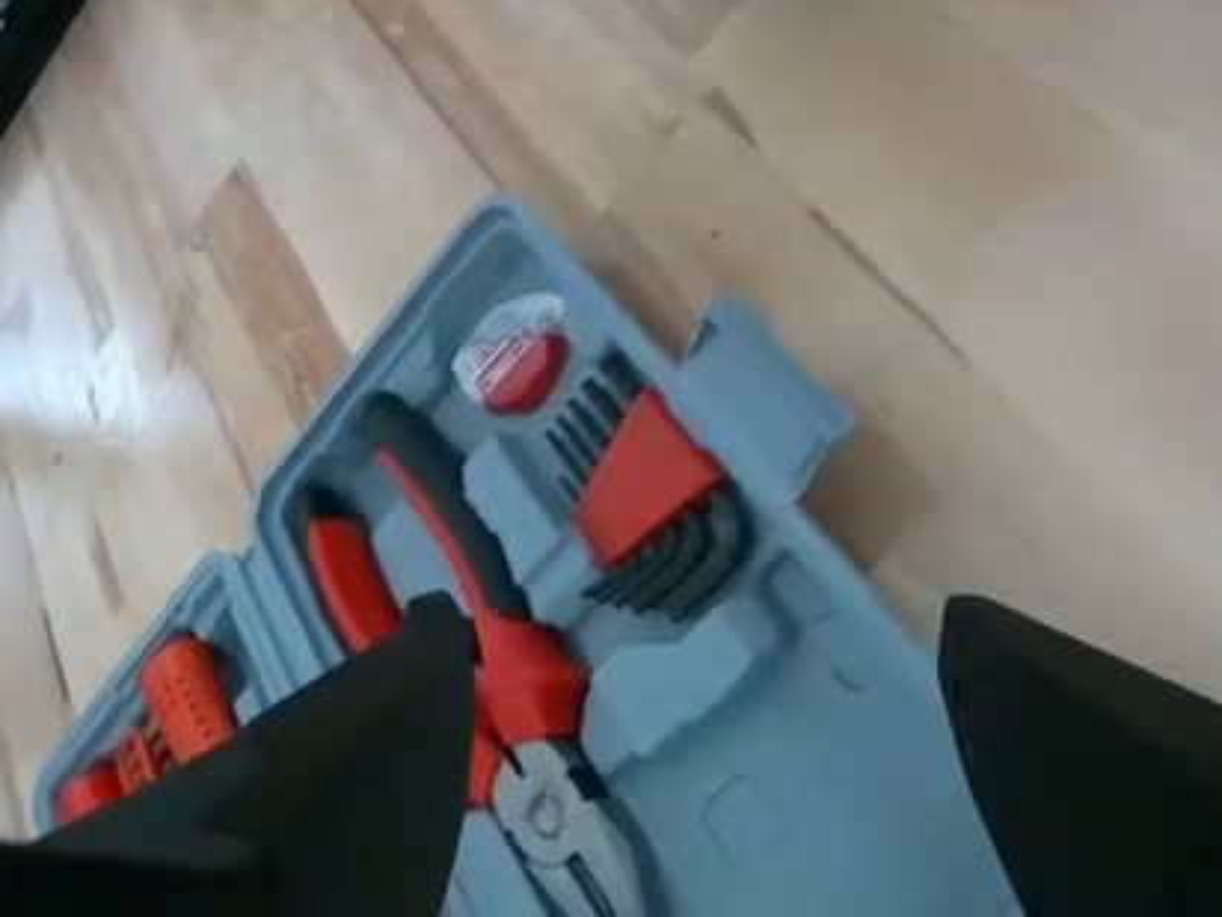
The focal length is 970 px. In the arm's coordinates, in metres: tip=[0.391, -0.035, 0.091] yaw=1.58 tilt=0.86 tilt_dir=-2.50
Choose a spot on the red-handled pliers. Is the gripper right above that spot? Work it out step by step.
Red-handled pliers: pixel (538, 787)
Going straight down, the gripper lands at: (964, 698)
Error right in the image ≈ -0.088 m
Error up in the image ≈ -0.017 m
Image right, in the arm's axes = (cos(yaw), sin(yaw)) = (cos(1.58), sin(1.58)) = (-0.009, 1.000)
Image up, in the arm's axes = (-sin(yaw), cos(yaw)) = (-1.000, -0.009)
Move = error right × image right + error up × image up = -0.088 × (-0.009, 1.000) + (-0.017) × (-1.000, -0.009) = (0.018, -0.088) m
Target = tip + move = (0.391, -0.035) + (0.018, -0.088) = (0.409, -0.123) m
Length of the move = √(0.018² + (-0.088)²) = 0.090 m
Lined up (within 0.02 m)? 0.090 ≥ 0.02, so no
